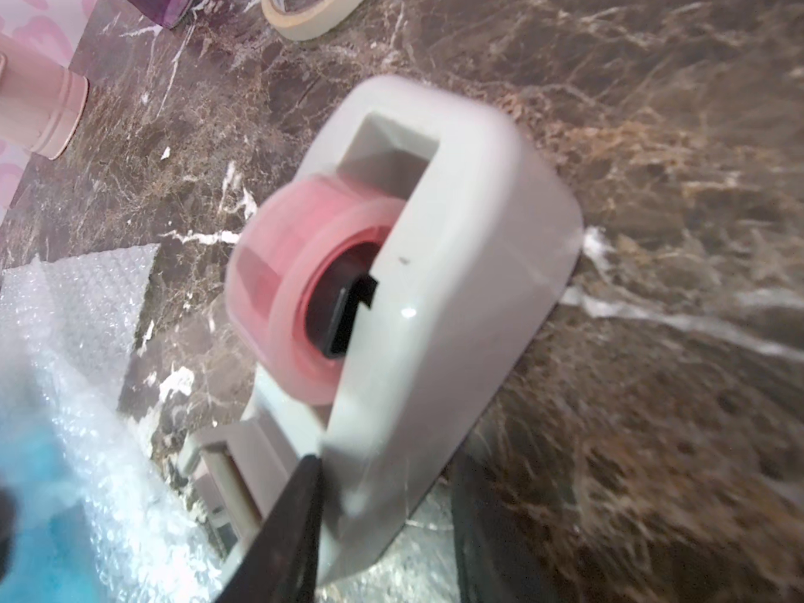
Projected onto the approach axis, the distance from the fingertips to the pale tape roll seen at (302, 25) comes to 155 mm.
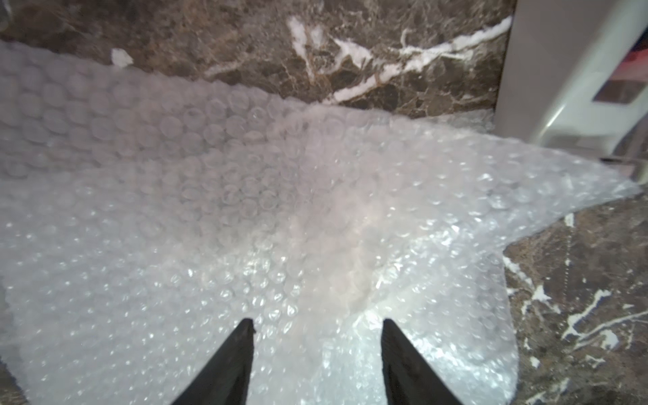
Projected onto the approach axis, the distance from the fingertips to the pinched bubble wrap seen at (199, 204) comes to 49 mm.
